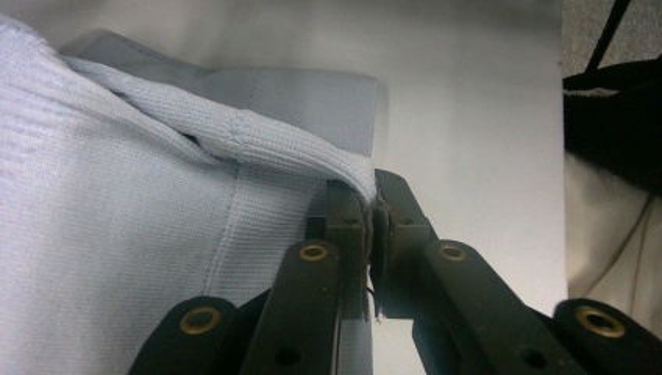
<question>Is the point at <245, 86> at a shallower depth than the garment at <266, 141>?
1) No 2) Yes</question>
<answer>1)</answer>
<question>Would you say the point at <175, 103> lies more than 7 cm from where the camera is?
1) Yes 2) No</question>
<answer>1)</answer>
